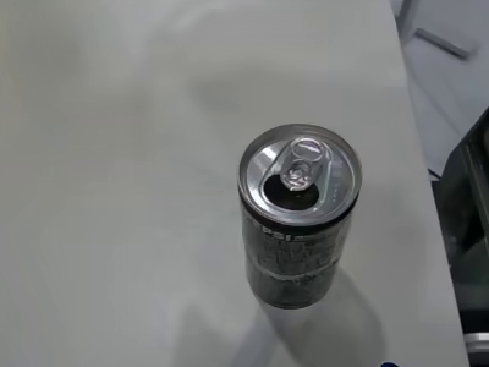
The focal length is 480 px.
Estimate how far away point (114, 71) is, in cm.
39.4
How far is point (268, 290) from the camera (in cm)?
26.8
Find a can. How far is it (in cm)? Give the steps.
Pixel: (298, 215)
Endpoints: (242, 217), (350, 217)
Size in pixels = 350 - 242 = 108 px
Physical size ≈ 4.6 cm
Distance from the camera = focal length * physical size / size in pixels = 480 * 4.6 / 108 = 20.4 cm
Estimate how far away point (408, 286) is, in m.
0.282
